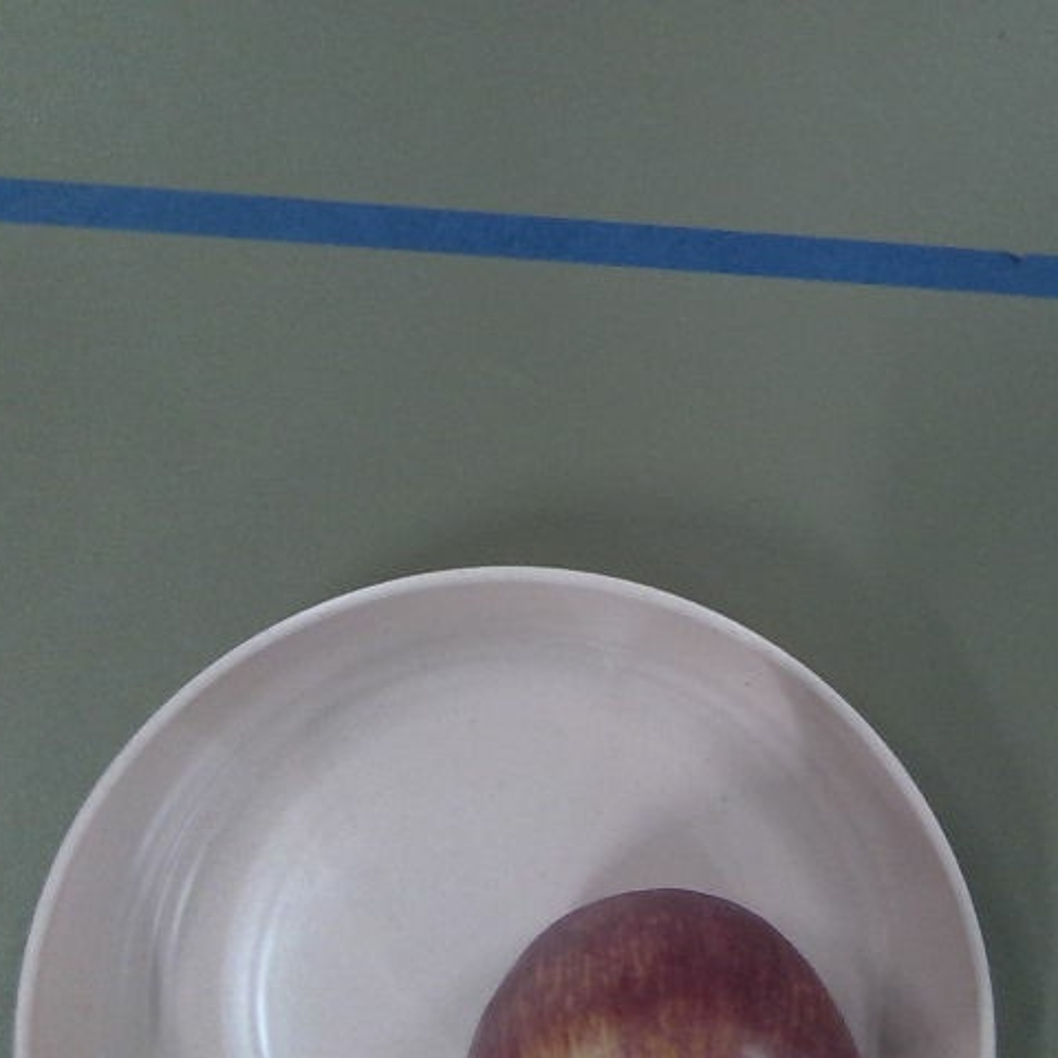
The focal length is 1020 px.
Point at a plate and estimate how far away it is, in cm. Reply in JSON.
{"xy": [309, 869], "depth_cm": 22.9}
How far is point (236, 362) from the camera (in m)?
0.234
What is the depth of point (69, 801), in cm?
23.5
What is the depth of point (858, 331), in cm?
23.7
